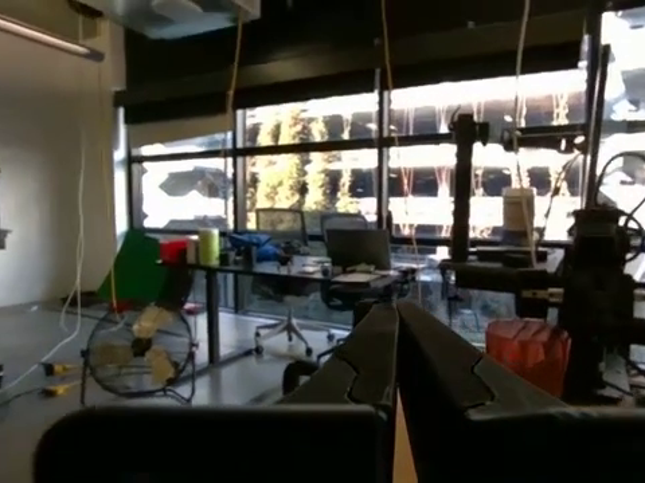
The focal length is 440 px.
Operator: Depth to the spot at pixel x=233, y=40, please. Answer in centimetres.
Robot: 389.9 centimetres
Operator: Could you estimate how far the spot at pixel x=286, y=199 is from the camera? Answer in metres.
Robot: 3.849 metres
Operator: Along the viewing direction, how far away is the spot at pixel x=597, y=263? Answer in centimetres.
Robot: 52.8 centimetres
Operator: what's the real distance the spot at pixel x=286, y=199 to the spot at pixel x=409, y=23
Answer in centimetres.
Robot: 170.1 centimetres
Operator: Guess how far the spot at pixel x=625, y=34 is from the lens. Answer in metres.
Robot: 2.419 metres
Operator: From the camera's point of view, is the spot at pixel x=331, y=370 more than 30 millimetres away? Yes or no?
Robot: Yes
